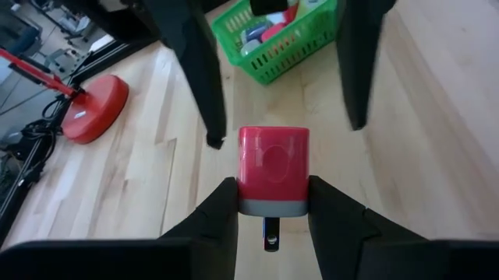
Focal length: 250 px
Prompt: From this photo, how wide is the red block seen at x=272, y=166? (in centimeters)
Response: I'd estimate 2.6 centimeters.

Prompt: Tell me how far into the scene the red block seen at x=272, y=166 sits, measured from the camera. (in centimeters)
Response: It's 9.0 centimeters away.

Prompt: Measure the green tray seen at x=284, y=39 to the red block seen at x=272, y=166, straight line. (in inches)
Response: About 8.3 inches, straight-line.

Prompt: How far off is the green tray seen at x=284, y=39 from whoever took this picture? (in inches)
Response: The depth is 10.3 inches.

